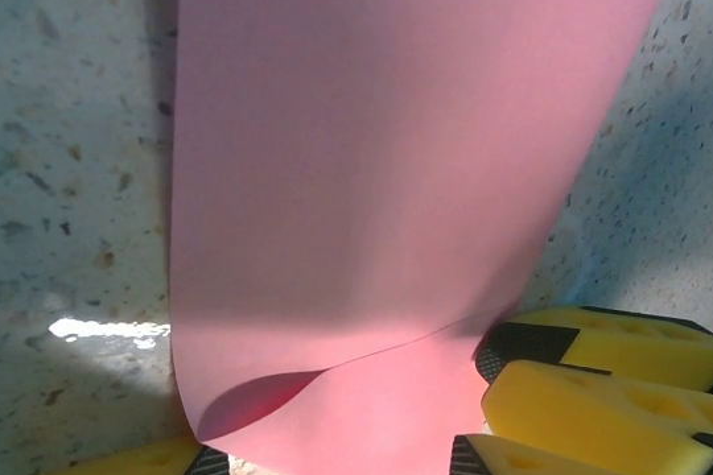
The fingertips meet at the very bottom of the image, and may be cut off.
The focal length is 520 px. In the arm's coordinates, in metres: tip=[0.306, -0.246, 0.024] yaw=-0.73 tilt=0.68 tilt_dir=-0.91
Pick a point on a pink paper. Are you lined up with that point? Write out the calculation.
Pink paper: pixel (391, 110)
Going straight down, the gripper lands at: (295, 409)
Gap right in the image ≈ 0.021 m
Gap up in the image ≈ 0.055 m
Image right, in the arm's axes = (cos(yaw), sin(yaw)) = (cos(-0.73), sin(-0.73)) = (0.745, -0.667)
Image up, in the arm's axes = (-sin(yaw), cos(yaw)) = (0.667, 0.745)
Move = gap right × image right + gap up × image up = 0.021 × (0.745, -0.667) + 0.055 × (0.667, 0.745) = (0.052, 0.027) m
Goal = tip + move = (0.306, -0.246) + (0.052, 0.027) = (0.358, -0.219) m
Distance to move = √(0.052² + 0.027²) = 0.059 m
Lined up (within 0.02 m)? 0.059 ≥ 0.02, so no
